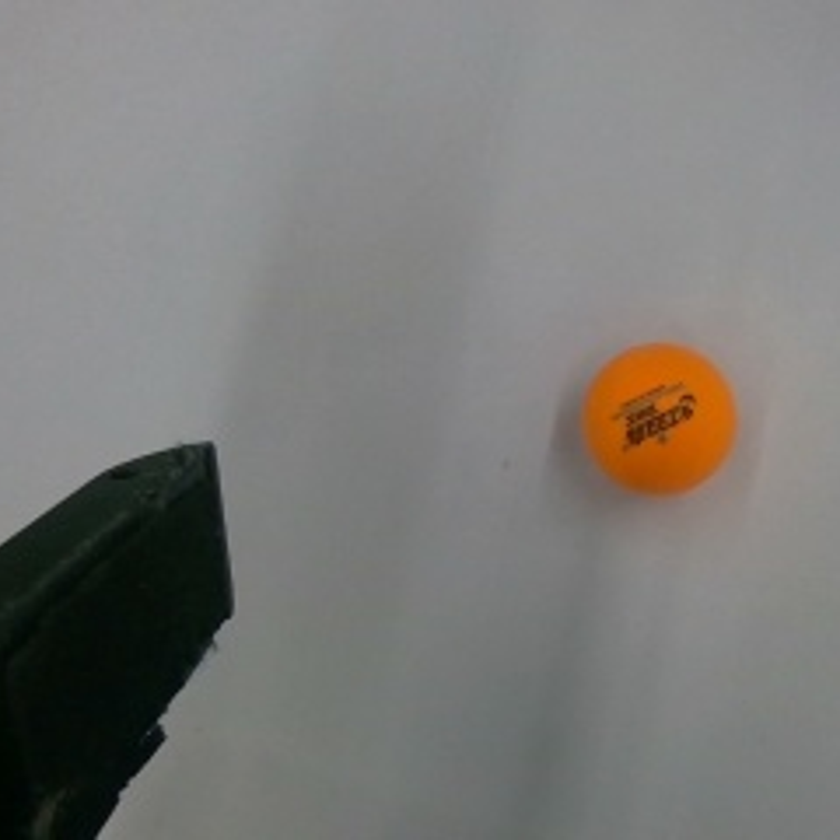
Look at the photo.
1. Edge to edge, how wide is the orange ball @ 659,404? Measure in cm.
3.8
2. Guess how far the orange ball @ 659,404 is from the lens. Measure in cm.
18.4
